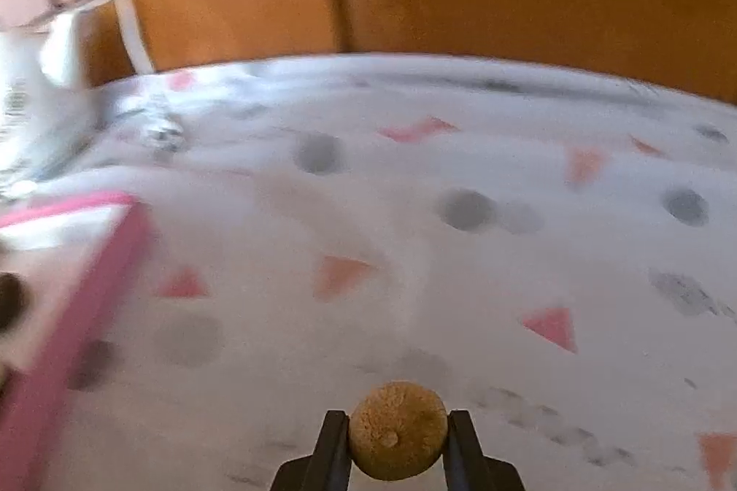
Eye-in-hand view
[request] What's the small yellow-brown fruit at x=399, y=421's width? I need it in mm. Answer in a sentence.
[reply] To grasp the small yellow-brown fruit at x=399, y=421, the gripper must open about 25mm.
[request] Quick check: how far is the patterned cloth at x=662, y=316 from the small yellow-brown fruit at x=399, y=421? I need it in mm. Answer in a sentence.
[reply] Between the patterned cloth at x=662, y=316 and the small yellow-brown fruit at x=399, y=421, the distance is 153mm.
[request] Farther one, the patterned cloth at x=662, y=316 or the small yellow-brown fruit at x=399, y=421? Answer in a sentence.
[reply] Looking at the patterned cloth at x=662, y=316 and the small yellow-brown fruit at x=399, y=421, the one further back is the patterned cloth.
